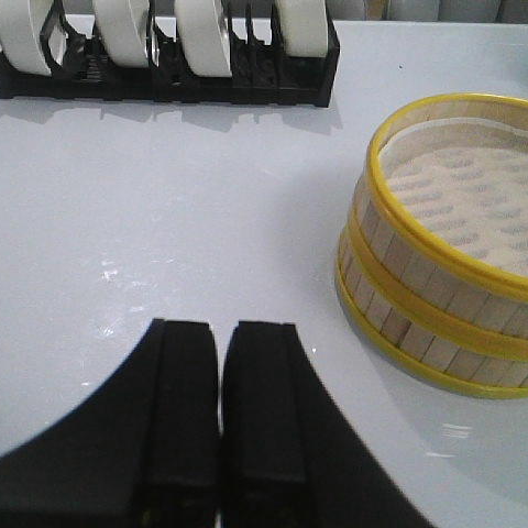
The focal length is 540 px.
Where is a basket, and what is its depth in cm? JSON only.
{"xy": [454, 263], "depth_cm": 33.8}
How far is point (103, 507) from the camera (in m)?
0.062
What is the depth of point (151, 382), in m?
0.090
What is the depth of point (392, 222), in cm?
36.7
